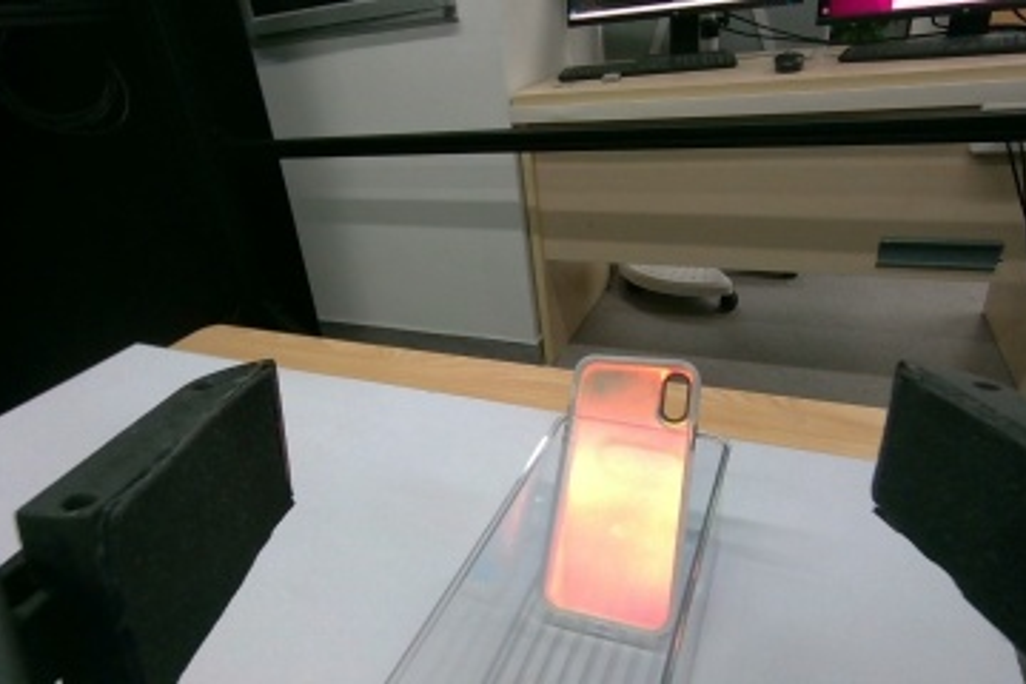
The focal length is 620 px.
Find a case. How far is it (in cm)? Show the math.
Location: (619, 494)
Endpoints: (604, 623), (644, 360)
Span in pixels = √((644 - 604)² + (623 - 360)²) = 266 px
Real span ≈ 14.5 cm
Distance = focal length × real span / span in pixels = 620 × 14.5 / 266 = 33.8 cm
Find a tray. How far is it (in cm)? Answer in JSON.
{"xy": [483, 599], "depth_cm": 29.4}
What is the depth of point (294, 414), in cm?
54.4
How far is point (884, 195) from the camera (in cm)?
125.6
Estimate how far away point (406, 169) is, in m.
1.673
